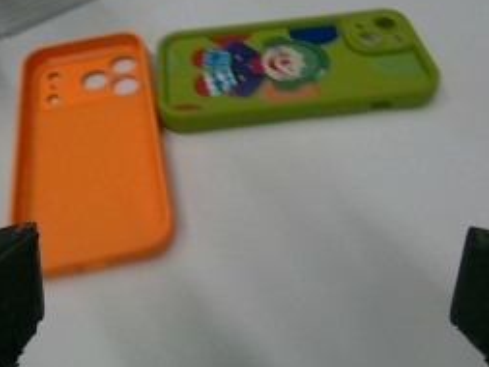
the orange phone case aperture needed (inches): 3
